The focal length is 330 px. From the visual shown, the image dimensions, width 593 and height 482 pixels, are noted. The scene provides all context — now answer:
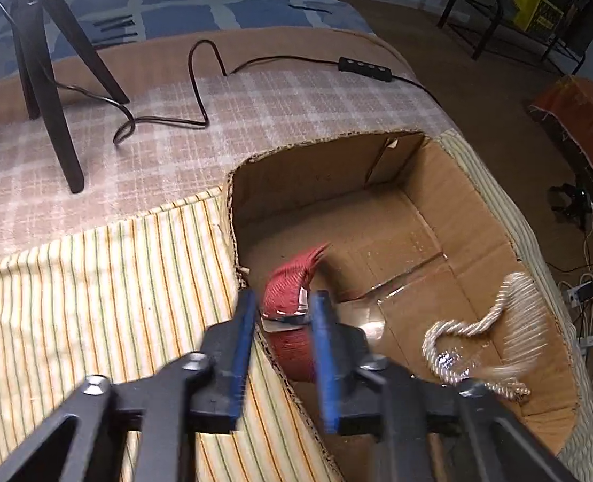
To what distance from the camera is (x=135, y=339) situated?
0.593ft

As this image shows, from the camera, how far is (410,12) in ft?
4.755

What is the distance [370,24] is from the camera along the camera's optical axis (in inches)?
47.96

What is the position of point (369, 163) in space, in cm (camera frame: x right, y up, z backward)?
(5.6, 5.7, -23.9)

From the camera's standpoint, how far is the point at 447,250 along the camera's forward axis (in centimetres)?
24.8

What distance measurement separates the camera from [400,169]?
261mm

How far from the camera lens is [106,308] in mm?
184

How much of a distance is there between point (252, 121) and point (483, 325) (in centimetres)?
26.5

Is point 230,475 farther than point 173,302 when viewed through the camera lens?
No

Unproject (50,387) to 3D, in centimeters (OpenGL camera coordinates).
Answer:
(-15.3, -9.7, -15.0)

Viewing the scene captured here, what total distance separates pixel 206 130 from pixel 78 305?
182 millimetres

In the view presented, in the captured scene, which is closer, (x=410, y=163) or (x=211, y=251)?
(x=211, y=251)

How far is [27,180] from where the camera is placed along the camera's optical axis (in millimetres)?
211

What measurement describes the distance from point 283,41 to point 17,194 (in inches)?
14.12

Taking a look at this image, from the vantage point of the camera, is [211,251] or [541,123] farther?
[541,123]

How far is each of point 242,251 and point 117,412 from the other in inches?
6.22

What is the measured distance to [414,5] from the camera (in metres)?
1.504

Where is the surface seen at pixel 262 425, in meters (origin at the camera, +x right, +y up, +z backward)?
(-0.019, -0.111, -0.174)

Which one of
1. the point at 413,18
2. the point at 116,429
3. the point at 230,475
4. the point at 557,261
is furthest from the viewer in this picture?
the point at 413,18

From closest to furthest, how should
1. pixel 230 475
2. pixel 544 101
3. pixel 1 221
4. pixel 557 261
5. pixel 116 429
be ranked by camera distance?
pixel 116 429
pixel 230 475
pixel 1 221
pixel 557 261
pixel 544 101

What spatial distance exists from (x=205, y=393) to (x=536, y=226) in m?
1.061

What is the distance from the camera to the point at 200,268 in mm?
212

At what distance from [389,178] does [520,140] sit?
1156 millimetres
